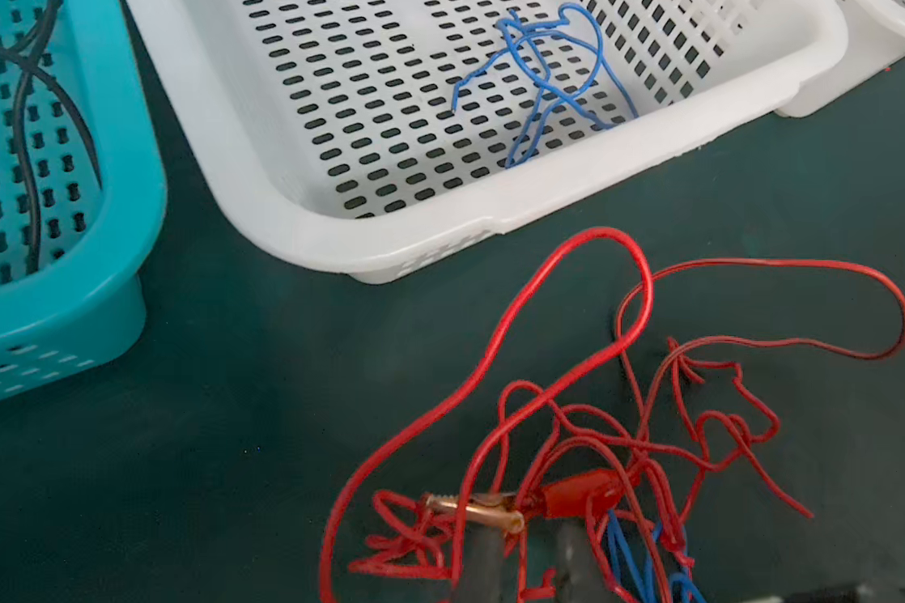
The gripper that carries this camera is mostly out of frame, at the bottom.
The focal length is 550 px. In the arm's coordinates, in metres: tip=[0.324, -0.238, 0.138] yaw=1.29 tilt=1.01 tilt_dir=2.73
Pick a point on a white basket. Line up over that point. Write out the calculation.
White basket: pixel (802, 31)
Going straight down, the gripper lands at: (450, 583)
Gap right in the picture ≈ 0.136 m
Gap up in the picture ≈ 0.199 m
Picture right, in the arm's axes = (cos(yaw), sin(yaw)) = (cos(1.29), sin(1.29)) = (0.277, 0.961)
Picture up, in the arm's axes = (-sin(yaw), cos(yaw)) = (-0.961, 0.277)
Move = gap right × picture right + gap up × picture up = 0.136 × (0.277, 0.961) + 0.199 × (-0.961, 0.277) = (-0.154, 0.186) m
New position = tip + move = (0.324, -0.238) + (-0.154, 0.186) = (0.170, -0.052) m
Length of the move = √((-0.154)² + 0.186²) = 0.241 m
Already lined up (within 0.02 m)? 0.241 ≥ 0.02, so no
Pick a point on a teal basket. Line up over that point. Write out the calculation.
Teal basket: pixel (121, 141)
Going straight down, the gripper lands at: (450, 583)
Gap right in the picture ≈ -0.099 m
Gap up in the picture ≈ 0.091 m
Picture right, in the arm's axes = (cos(yaw), sin(yaw)) = (cos(1.29), sin(1.29)) = (0.277, 0.961)
Picture up, in the arm's axes = (-sin(yaw), cos(yaw)) = (-0.961, 0.277)
Move = gap right × picture right + gap up × picture up = -0.099 × (0.277, 0.961) + 0.091 × (-0.961, 0.277) = (-0.115, -0.070) m
New position = tip + move = (0.324, -0.238) + (-0.115, -0.070) = (0.209, -0.308) m
Length of the move = √((-0.115)² + (-0.070)²) = 0.135 m
Already lined up (within 0.02 m)? 0.135 ≥ 0.02, so no
